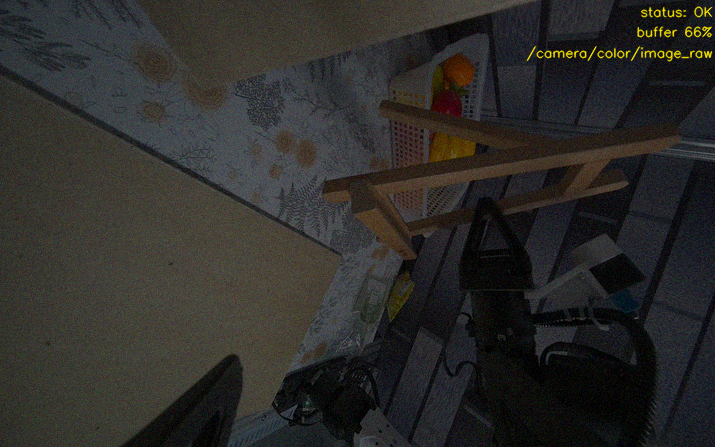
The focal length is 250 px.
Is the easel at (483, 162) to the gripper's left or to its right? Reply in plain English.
Confirmed: right.
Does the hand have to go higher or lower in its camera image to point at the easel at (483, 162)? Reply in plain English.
Shift up.
